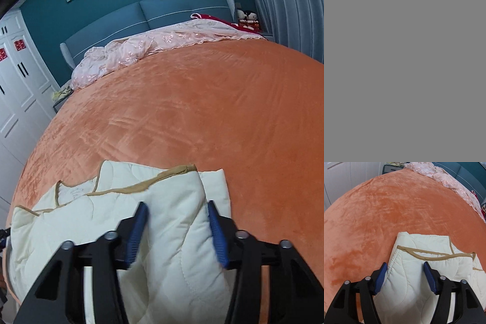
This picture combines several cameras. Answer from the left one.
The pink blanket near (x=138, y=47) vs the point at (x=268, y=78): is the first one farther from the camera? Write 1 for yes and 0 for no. 1
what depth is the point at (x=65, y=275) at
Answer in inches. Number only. 1.8
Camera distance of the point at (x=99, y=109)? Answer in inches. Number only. 21.9
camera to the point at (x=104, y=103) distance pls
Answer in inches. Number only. 22.7
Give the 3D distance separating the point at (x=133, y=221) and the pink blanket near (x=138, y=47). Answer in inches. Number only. 50.4
